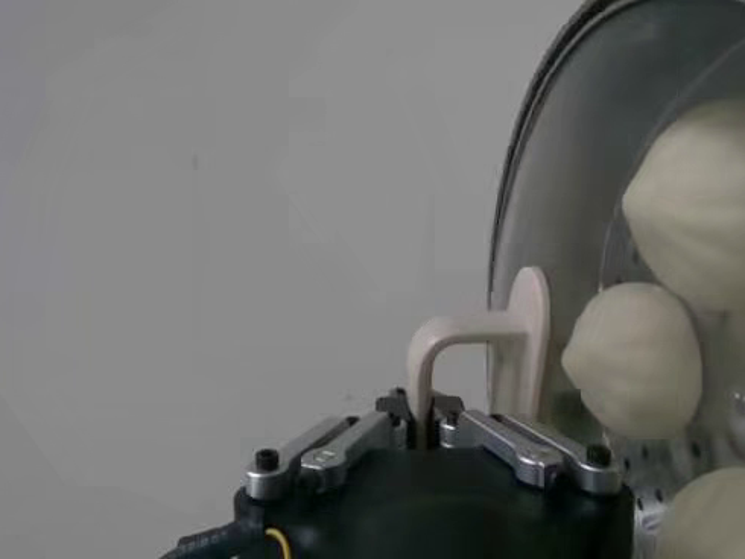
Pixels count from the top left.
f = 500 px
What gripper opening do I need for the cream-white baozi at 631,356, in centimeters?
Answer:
6.4 cm
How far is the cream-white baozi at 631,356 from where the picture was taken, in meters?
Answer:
0.228 m
